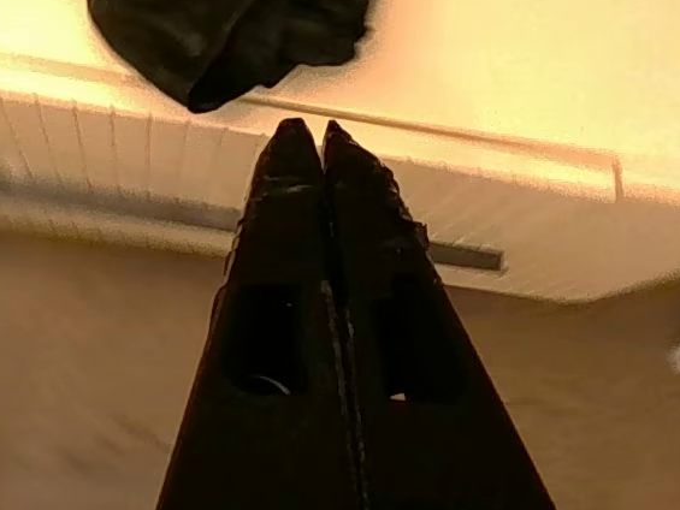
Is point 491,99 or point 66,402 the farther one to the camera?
point 66,402

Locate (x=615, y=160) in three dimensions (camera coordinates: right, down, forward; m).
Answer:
(0.162, -0.057, 0.480)

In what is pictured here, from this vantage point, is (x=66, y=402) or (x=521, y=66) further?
(x=66, y=402)

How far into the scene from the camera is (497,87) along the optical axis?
473 millimetres

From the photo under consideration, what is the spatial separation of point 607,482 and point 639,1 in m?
0.536

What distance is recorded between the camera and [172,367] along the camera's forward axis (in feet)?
2.640

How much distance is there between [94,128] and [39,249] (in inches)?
16.12

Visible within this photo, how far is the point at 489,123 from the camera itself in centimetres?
46.5

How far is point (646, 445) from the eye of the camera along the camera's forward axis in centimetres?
88.4

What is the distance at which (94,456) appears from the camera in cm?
76.4

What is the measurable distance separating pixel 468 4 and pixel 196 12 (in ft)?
0.631

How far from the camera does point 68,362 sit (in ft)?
2.559

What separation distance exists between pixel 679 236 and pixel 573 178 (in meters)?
0.113

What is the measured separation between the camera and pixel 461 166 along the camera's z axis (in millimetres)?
455

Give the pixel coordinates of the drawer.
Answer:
[194,159]

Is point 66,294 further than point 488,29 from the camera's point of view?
Yes

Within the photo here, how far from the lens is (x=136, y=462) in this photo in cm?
77.2

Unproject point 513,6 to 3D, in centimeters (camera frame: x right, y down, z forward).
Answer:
(10.8, -15.6, 49.2)
